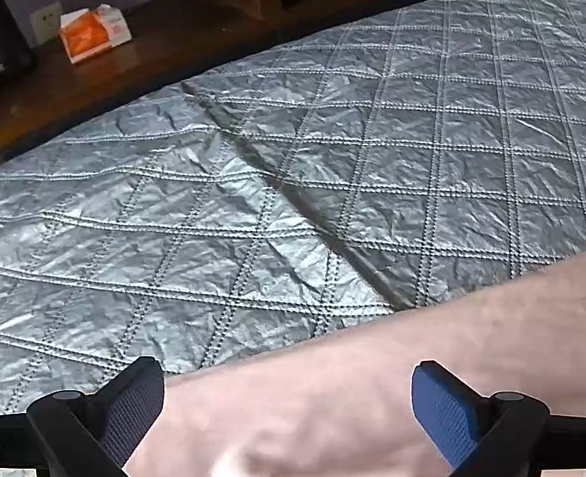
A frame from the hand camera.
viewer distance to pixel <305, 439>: 193 mm
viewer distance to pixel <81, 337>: 245 mm
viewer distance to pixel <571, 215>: 257 mm
